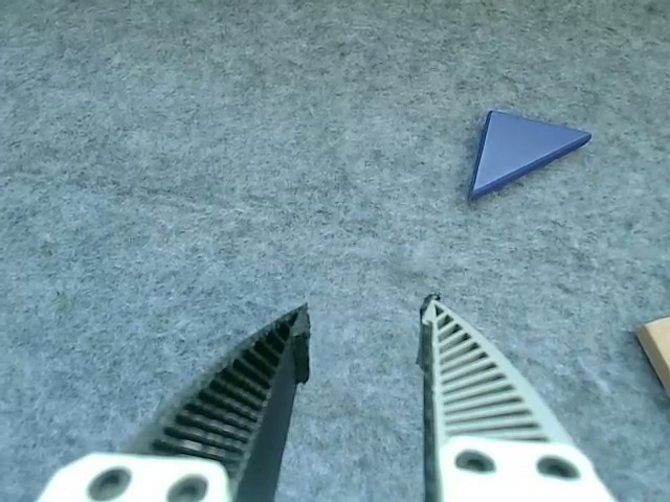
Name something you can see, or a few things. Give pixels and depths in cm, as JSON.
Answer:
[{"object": "dark blue triangle", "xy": [518, 150], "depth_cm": 21.5}, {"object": "tray", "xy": [659, 350], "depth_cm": 17.9}]

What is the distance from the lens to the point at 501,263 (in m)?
0.203

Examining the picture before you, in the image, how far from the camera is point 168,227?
0.712ft

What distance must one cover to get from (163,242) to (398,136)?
12.2cm

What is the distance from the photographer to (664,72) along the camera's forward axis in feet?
0.797

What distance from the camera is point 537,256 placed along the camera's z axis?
0.204 meters

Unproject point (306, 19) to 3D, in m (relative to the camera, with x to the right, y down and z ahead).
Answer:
(-0.016, -0.131, 0.269)

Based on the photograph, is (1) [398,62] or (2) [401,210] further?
(1) [398,62]

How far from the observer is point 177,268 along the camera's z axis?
20.9 cm

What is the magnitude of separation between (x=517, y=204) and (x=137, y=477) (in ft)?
0.624

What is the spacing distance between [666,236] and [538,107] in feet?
0.276

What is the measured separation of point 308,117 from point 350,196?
0.166 ft

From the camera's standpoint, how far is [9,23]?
27.9 centimetres

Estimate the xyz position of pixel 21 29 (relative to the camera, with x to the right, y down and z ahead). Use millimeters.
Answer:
(-184, -130, 276)

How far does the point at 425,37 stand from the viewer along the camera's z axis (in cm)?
25.9

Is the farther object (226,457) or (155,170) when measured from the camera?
(155,170)

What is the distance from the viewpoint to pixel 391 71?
250 mm

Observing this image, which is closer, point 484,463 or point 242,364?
point 484,463
